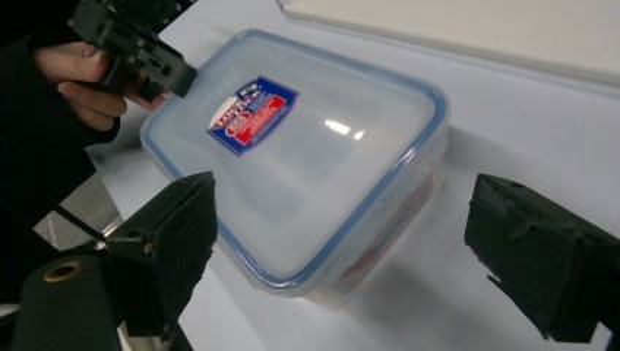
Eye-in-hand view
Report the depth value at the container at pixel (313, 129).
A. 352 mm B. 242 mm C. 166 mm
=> C. 166 mm
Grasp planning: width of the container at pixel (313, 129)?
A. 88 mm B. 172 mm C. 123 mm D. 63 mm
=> C. 123 mm
